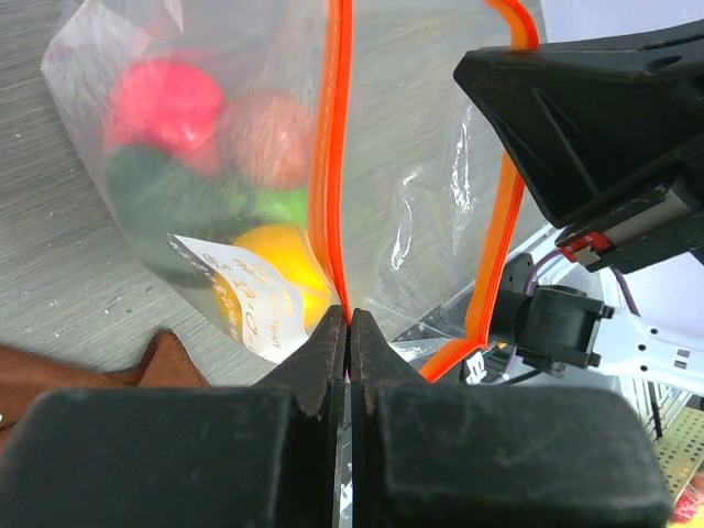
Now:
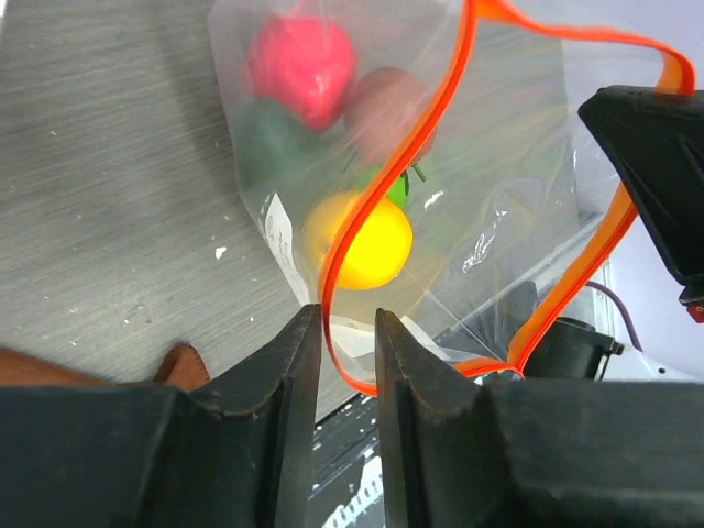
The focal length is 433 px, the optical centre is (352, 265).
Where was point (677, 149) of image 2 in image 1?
moved
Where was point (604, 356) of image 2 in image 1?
[596, 321]
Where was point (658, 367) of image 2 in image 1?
[650, 328]
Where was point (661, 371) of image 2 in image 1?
[653, 331]
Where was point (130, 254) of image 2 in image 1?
[104, 247]
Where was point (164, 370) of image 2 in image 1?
[147, 356]
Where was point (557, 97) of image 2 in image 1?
hidden
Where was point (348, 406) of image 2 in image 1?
hidden
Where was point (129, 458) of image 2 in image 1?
on the gripper
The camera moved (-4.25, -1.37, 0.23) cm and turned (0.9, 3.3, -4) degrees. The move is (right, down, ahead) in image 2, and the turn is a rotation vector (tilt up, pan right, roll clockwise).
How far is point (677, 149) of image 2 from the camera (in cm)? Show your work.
In image 1: it moved, so can't triangulate
Depth ≈ 15.2 cm
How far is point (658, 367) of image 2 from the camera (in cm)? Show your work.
In image 1: (650, 328)
Lens distortion: small
Without the rotation = (650, 328) rotated by (-0.9, -3.3, 4) degrees = (610, 352)
Disparity in x = 610 - 658 = -48 px
Pixels from centre = 610 - 352 = 258 px
Depth = (focal length · move right - pixels from centre · move ahead) / disparity = (433 · (-4.25) - 258 · 0.23) / (-48) = (-1840.25 - 59.34) / (-48) = -1899.59 / (-48) = 39.6 cm
